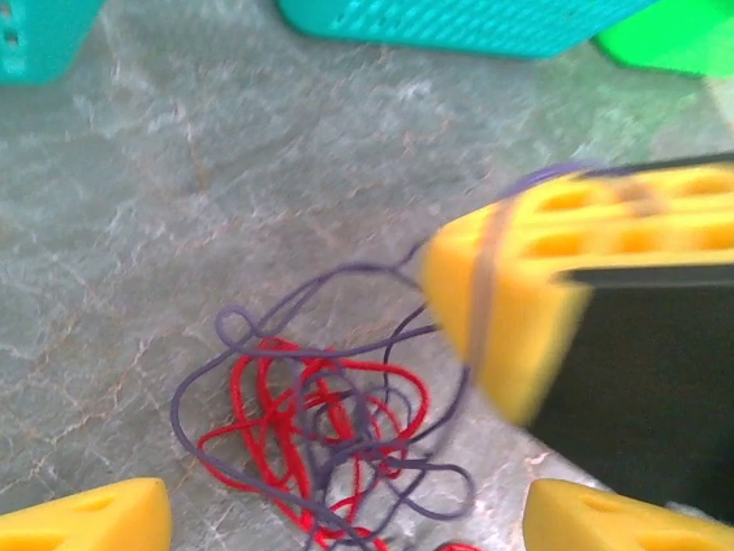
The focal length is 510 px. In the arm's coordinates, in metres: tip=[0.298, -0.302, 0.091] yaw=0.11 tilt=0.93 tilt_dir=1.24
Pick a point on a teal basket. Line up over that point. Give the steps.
Teal basket: pixel (538, 29)
Where the gripper would land: (222, 506)
Offset right in the picture ≈ 0.143 m
Offset up in the picture ≈ 0.240 m
Picture right, in the arm's axes = (cos(yaw), sin(yaw)) = (cos(0.11), sin(0.11)) = (0.994, 0.110)
Picture up, in the arm's axes = (-sin(yaw), cos(yaw)) = (-0.110, 0.994)
Move = offset right × picture right + offset up × picture up = 0.143 × (0.994, 0.110) + 0.240 × (-0.110, 0.994) = (0.116, 0.254) m
New position = tip + move = (0.298, -0.302) + (0.116, 0.254) = (0.414, -0.048) m
Distance to move = √(0.116² + 0.254²) = 0.279 m
Already lined up (within 0.02 m)? 0.279 ≥ 0.02, so no
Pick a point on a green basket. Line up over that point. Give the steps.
Green basket: pixel (706, 38)
Where the gripper would land: (222, 506)
Offset right in the picture ≈ 0.295 m
Offset up in the picture ≈ 0.296 m
Picture right, in the arm's axes = (cos(yaw), sin(yaw)) = (cos(0.11), sin(0.11)) = (0.994, 0.110)
Picture up, in the arm's axes = (-sin(yaw), cos(yaw)) = (-0.110, 0.994)
Move = offset right × picture right + offset up × picture up = 0.295 × (0.994, 0.110) + 0.296 × (-0.110, 0.994) = (0.261, 0.327) m
New position = tip + move = (0.298, -0.302) + (0.261, 0.327) = (0.559, 0.025) m
Distance to move = √(0.261² + 0.327²) = 0.418 m
Already lined up (within 0.02 m)? 0.418 ≥ 0.02, so no
